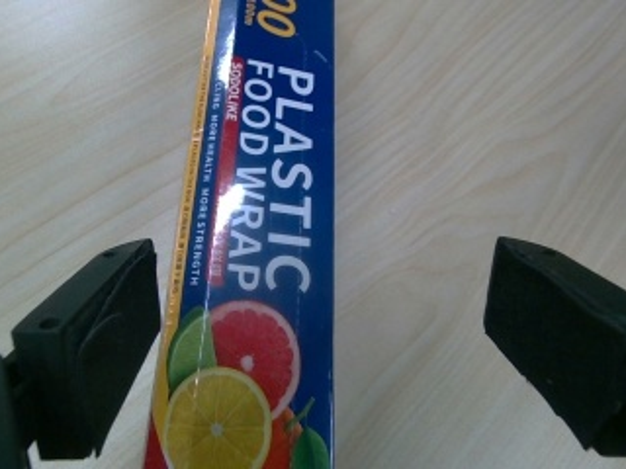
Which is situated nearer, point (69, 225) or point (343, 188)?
point (69, 225)

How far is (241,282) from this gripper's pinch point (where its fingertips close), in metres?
0.024

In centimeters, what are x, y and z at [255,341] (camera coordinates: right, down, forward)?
(-1.6, 3.0, 11.8)

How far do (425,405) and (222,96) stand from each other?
0.145 metres

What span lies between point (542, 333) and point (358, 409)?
0.105 m

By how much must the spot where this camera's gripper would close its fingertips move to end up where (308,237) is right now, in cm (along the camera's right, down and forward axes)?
(-0.3, -0.7, 2.0)

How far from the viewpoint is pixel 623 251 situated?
231mm

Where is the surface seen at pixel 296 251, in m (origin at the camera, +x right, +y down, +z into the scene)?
(-0.005, 0.005, 0.131)

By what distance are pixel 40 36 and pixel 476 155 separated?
22.7 cm

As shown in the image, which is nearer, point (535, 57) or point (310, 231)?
point (310, 231)

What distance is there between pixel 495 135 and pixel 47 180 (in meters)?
0.225

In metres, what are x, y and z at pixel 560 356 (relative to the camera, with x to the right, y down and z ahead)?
(0.045, 0.022, 0.080)

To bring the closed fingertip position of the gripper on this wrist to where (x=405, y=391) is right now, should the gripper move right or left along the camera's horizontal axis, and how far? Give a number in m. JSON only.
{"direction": "right", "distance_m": 0.037}

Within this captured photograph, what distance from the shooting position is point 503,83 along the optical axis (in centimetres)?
25.4

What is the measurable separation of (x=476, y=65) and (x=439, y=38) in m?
0.027

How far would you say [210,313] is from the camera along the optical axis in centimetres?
11.7

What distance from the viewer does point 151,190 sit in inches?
7.18

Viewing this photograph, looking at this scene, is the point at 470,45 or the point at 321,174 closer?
the point at 321,174

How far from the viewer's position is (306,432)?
0.114m

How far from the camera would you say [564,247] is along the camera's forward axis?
223 mm

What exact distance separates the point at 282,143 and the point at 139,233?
0.252 feet

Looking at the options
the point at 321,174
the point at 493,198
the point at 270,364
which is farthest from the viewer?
the point at 493,198

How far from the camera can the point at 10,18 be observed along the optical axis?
194 mm

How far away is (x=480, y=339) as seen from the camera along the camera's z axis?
195mm

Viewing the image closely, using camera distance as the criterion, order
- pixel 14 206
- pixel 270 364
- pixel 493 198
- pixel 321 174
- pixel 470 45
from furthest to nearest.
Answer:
pixel 470 45 → pixel 493 198 → pixel 14 206 → pixel 321 174 → pixel 270 364

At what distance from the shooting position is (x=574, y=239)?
22.6 cm

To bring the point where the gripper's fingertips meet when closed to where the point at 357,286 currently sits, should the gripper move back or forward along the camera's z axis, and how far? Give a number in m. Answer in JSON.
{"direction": "forward", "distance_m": 0.076}
